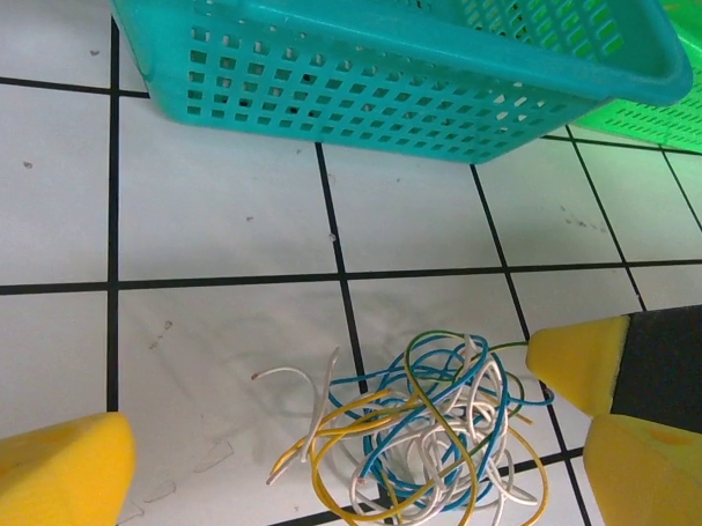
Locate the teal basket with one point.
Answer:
(389, 60)

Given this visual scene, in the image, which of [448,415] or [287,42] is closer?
[287,42]

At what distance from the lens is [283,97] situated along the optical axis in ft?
0.647

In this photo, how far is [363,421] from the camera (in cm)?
17.3

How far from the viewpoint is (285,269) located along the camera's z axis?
0.695 ft

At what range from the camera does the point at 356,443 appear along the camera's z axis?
19.0 centimetres

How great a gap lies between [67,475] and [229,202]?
6.15 inches

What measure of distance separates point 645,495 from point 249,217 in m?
0.181

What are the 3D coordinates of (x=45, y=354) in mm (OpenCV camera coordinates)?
(-111, 33, 165)

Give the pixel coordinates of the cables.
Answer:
(429, 436)

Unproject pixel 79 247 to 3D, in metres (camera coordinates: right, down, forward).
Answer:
(-0.110, -0.006, 0.184)

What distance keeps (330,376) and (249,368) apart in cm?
3.5

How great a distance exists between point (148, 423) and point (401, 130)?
0.566 feet

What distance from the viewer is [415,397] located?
0.601ft

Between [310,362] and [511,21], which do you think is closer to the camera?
[310,362]

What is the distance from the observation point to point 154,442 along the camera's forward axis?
0.542ft

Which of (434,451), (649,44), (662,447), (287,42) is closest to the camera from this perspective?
(662,447)

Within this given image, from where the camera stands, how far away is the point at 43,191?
7.42 inches

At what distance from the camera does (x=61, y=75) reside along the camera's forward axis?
0.699 feet
